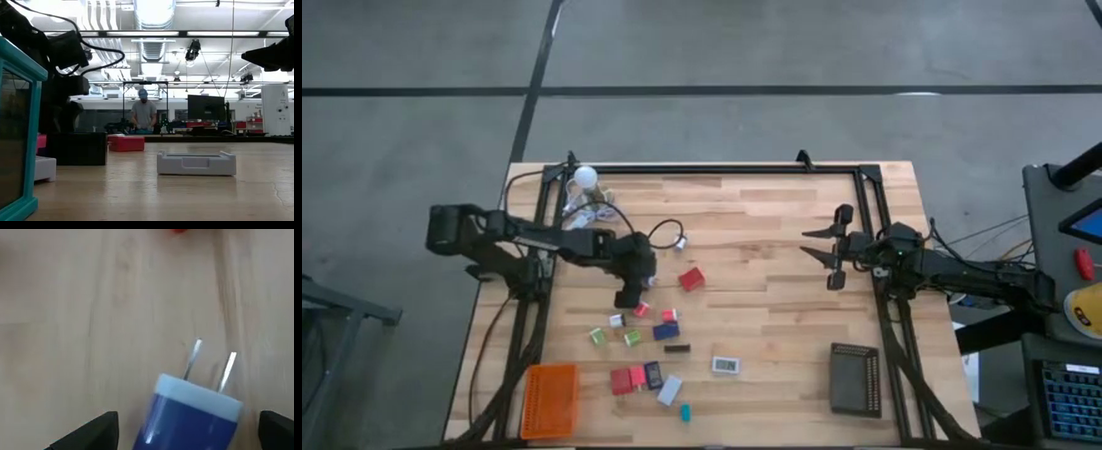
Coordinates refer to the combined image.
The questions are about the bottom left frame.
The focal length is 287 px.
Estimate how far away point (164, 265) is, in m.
0.117
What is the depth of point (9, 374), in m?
0.114
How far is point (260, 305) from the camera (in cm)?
11.3
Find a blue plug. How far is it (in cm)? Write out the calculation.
Location: (184, 437)
Endpoints: (150, 405), (233, 436)
Span in pixels = √((233 − 150)² + (436 − 405)²) = 89 px
Real span ≈ 2.6 cm
Depth = focal length × real span ÷ span in pixels = 287 × 2.6 ÷ 89 = 8.4 cm
